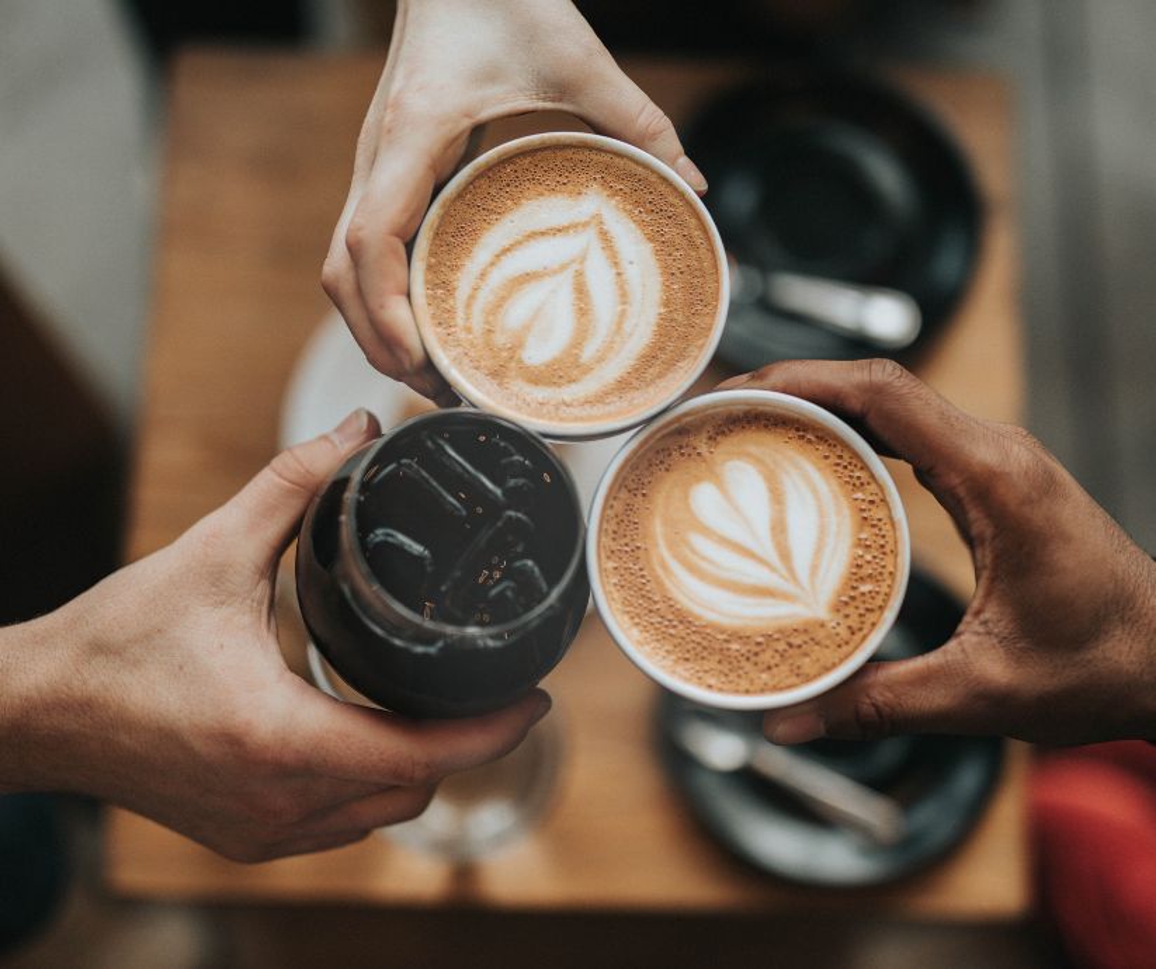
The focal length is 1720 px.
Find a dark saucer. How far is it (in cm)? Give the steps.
Pixel: (881, 764)
Opposite edges: (712, 834), (999, 739)
Span in pixels = sqrt((999 - 712)^2 + (834 - 739)^2) = 302 px
True span ≈ 12.4 cm
Depth = focal length * true span / span in pixels = 1720 * 12.4 / 302 = 70.6 cm
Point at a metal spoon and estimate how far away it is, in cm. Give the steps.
Pixel: (792, 777)
Opposite edges: (677, 723), (905, 827)
Span in pixels = sqrt((905 - 677)^2 + (827 - 723)^2) = 251 px
True span ≈ 10.4 cm
Depth = focal length * true span / span in pixels = 1720 * 10.4 / 251 = 71.3 cm
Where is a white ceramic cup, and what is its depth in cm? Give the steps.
Pixel: (788, 410)
Opposite edges: (752, 708), (754, 391)
Span in pixels = sqrt((754 - 752)^2 + (708 - 391)^2) = 317 px
True span ≈ 9.7 cm
Depth = focal length * true span / span in pixels = 1720 * 9.7 / 317 = 52.6 cm
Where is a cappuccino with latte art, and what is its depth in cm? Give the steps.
Pixel: (569, 285)
Opposite edges: (415, 246), (721, 325)
Span in pixels = sqrt((721 - 415)^2 + (325 - 246)^2) = 316 px
True span ≈ 9.8 cm
Depth = focal length * true span / span in pixels = 1720 * 9.8 / 316 = 53.3 cm
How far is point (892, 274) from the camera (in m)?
0.74
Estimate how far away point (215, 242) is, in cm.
73.8
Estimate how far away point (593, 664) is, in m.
0.72
